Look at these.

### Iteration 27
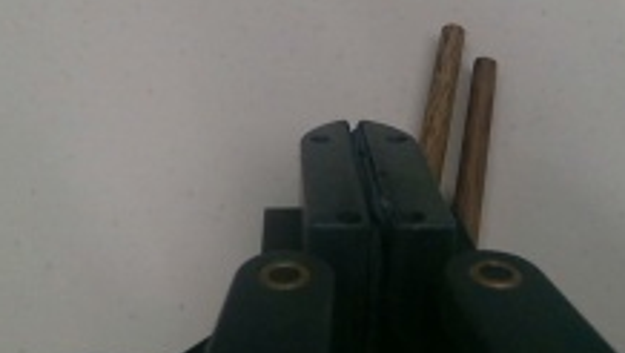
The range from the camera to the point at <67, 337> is 108 millimeters.
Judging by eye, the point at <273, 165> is 117 millimeters from the camera.
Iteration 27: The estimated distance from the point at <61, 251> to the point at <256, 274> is 56 millimeters.
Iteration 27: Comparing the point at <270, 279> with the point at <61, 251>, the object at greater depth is the point at <61, 251>.

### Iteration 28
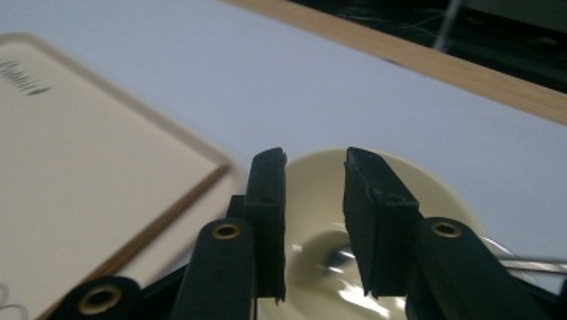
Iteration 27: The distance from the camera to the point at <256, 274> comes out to 72 millimeters.
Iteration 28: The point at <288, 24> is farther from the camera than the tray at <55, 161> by 167 millimeters.
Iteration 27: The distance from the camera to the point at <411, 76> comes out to 123 millimeters.
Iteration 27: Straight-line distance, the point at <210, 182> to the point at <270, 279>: 48 millimeters.
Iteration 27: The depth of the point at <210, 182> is 116 millimeters.
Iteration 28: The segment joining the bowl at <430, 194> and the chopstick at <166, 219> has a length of 174 millimeters.
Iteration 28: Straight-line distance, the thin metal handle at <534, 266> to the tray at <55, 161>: 369 millimeters.
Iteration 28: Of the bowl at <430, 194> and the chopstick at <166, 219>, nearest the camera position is the bowl.
